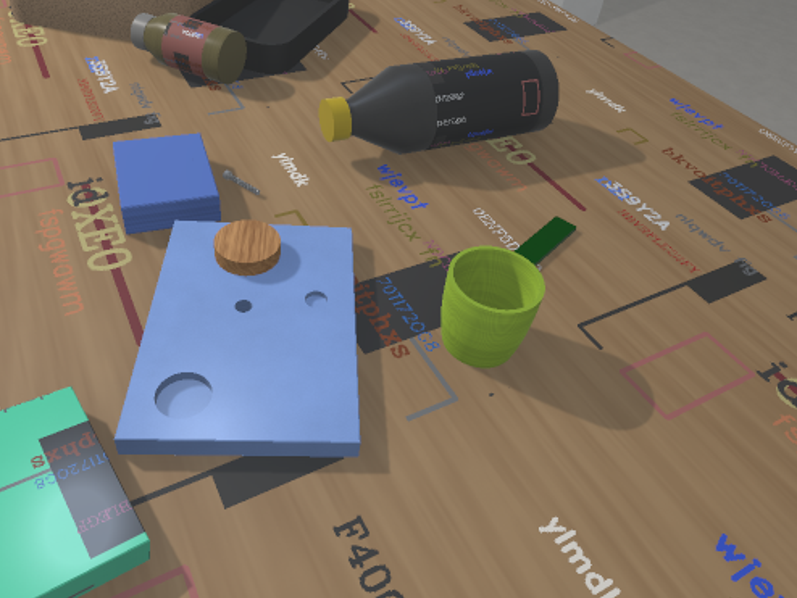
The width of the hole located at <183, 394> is 0.026 meters.
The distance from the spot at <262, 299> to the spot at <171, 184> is 0.107 meters.
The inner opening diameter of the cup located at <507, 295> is 0.044 meters.
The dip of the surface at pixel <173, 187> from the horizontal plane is 0°.
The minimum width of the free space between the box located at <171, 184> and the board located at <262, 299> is 0.006 meters.
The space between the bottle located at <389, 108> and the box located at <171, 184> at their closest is 0.084 meters.
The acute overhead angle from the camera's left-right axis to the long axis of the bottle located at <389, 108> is 26°.
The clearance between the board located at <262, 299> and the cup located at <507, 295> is 0.046 meters.
